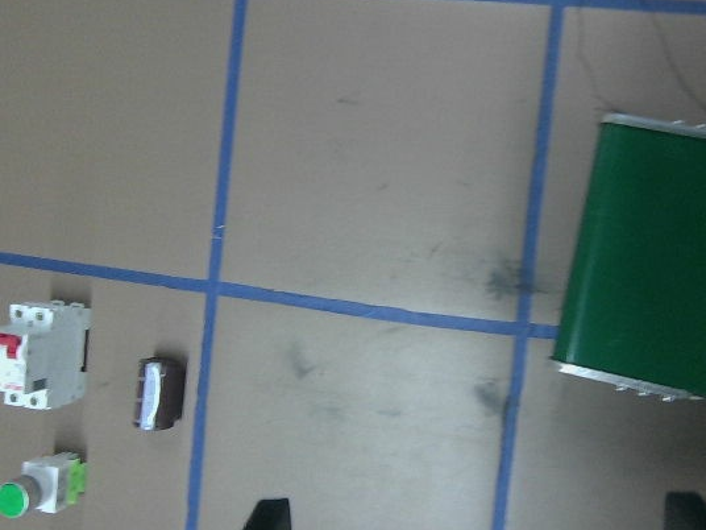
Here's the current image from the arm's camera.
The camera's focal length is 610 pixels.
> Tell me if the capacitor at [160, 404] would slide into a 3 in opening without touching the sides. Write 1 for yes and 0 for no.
1
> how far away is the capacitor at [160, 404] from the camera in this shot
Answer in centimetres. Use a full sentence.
Along the camera's viewing axis, the capacitor at [160, 404] is 46.4 cm out.
